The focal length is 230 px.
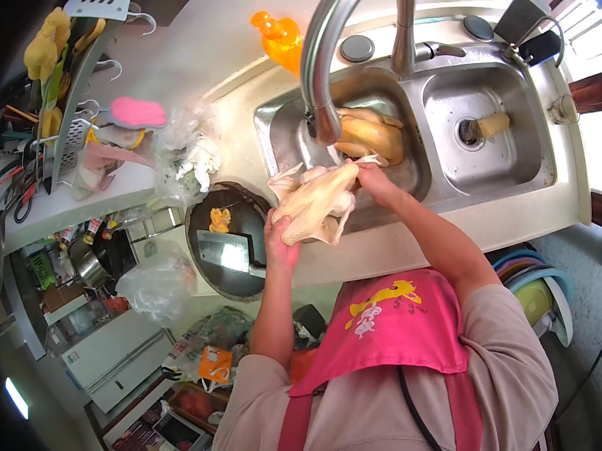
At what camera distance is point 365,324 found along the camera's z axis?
0.292 m

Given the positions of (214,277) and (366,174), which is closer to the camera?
(366,174)

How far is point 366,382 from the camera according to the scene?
0.214 m

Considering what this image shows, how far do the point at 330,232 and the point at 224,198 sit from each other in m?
0.316

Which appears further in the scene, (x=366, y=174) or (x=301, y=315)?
(x=301, y=315)

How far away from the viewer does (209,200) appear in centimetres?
63.4

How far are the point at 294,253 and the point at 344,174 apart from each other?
0.195 metres

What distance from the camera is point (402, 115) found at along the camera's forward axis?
58.2 centimetres

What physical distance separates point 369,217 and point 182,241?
28.58 inches

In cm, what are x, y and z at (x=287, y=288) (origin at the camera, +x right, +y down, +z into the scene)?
(-3.1, 13.2, 47.7)

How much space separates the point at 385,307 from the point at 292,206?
244 millimetres

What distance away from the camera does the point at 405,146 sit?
0.627m

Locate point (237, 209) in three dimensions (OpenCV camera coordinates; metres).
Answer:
(-0.173, -0.043, 0.616)

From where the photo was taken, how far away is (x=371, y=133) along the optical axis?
1.895ft

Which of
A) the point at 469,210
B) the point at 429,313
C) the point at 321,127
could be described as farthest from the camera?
the point at 469,210

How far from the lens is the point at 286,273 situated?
1.571 feet

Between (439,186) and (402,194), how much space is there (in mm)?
133

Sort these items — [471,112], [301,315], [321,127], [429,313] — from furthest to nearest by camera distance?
[301,315], [471,112], [429,313], [321,127]

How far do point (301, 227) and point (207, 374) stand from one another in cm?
163.4

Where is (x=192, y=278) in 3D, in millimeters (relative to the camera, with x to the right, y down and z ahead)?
(-426, 201, 819)

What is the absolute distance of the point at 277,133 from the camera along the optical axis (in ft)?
2.110

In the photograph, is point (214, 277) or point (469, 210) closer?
point (469, 210)

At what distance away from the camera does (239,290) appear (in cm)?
69.3
